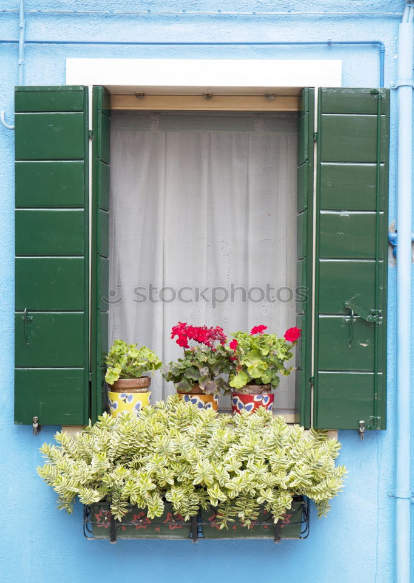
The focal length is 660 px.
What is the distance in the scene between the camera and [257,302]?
400 centimetres

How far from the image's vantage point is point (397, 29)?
3.69m

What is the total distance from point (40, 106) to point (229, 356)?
1.72m

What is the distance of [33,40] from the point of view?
368cm

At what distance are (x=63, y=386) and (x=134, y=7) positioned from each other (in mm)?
2143

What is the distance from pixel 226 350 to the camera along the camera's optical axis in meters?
3.67

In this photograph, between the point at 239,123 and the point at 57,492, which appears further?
the point at 239,123

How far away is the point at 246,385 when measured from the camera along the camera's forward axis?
3663 mm

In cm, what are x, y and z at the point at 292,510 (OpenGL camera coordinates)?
(44, -112, -337)

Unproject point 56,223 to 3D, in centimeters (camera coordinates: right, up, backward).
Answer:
(-82, 37, -358)

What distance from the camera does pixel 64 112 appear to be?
141 inches

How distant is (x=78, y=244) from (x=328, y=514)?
203cm

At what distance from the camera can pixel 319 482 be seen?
3288 millimetres

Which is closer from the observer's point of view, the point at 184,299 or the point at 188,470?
the point at 188,470

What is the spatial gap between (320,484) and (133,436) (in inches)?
37.9

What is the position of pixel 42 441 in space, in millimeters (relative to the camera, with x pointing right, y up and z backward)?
(-918, -835, -3648)

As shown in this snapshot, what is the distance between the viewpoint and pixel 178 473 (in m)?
3.23

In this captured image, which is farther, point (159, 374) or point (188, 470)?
point (159, 374)

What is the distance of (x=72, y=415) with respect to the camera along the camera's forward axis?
3.54 metres

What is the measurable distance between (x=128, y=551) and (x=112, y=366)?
1.02m

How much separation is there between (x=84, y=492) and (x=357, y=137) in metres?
2.35
